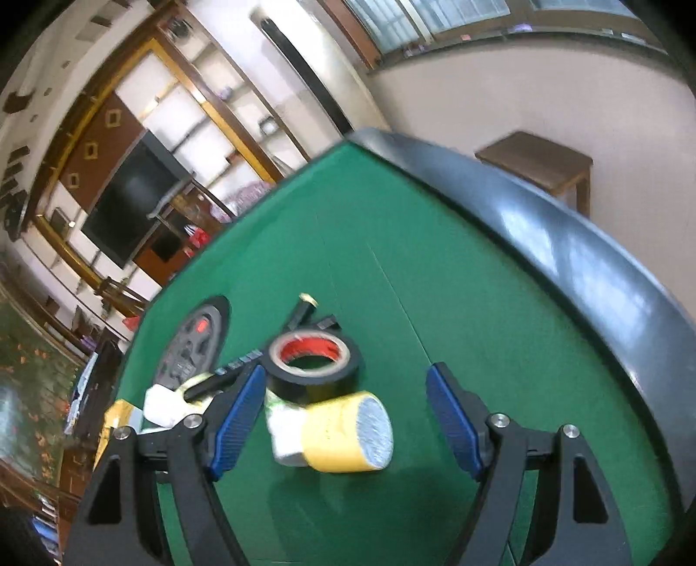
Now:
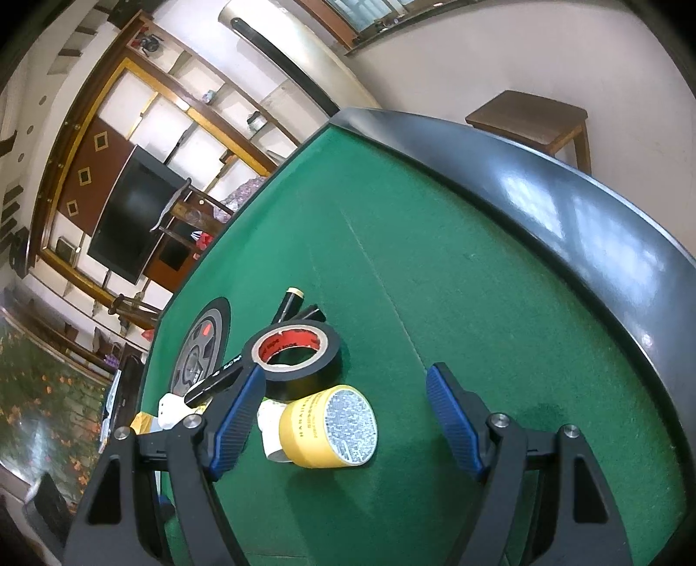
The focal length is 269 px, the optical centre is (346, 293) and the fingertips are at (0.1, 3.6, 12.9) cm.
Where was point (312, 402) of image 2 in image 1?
[341, 407]
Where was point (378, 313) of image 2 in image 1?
[395, 329]
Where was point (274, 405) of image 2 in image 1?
[287, 407]
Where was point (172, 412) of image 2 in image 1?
[161, 407]
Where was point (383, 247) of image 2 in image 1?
[401, 267]
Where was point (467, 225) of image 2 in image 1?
[481, 254]
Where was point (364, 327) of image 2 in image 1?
[381, 340]
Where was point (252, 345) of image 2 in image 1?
[268, 347]
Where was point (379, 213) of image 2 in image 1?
[398, 235]
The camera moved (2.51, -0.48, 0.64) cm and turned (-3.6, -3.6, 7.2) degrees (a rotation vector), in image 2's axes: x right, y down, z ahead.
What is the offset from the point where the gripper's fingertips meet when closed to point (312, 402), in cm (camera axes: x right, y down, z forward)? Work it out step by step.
Same point in image 1: (341, 407)
Lens distortion: small
Corrected for the turn = (341, 407) rotated by (3.6, 3.6, -7.2) degrees = (371, 387)
Parallax in x = 371 - 312 = 59 px
Pixels from centre = 371 - 346 = 25 px
Depth = (focal length · move right - pixels from centre · move ahead) / parallax = (269 · 2.51 - 25 · 0.64) / 59 = (675.19 - 16) / 59 = 659.19 / 59 = 11.2 cm
Right of the camera ≈ -1.5 cm
Down from the camera ≈ 4.9 cm
From the fingertips = (right, down, depth) - fingertips = (-1.5, 4.9, 11.2) - (0.1, 3.6, 12.9) = (-1.6, 1.3, -1.7) cm
Between the fingers? yes
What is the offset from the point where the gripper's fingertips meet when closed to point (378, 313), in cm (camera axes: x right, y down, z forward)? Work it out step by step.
Same point in image 1: (395, 329)
Lens distortion: small
Corrected for the turn = (395, 329) rotated by (3.6, 3.6, -7.2) degrees = (415, 305)
Parallax in x = 415 - 378 = 37 px
Pixels from centre = 415 - 346 = 69 px
Depth = (focal length · move right - pixels from centre · move ahead) / parallax = (269 · 2.51 - 69 · 0.64) / 37 = (675.19 - 44.16) / 37 = 631.03 / 37 = 17.1 cm
Right of the camera = (x - centre x) · depth / focal length = (378 - 346) · 17.1 / 269 = 2.0 cm
Down from the camera = (y - centre y) · depth / focal length = (313 - 293) · 17.1 / 269 = 1.3 cm
From the fingertips = (right, down, depth) - fingertips = (2.0, 1.3, 17.1) - (0.1, 3.6, 12.9) = (1.9, -2.3, 4.2) cm
Between the fingers? no
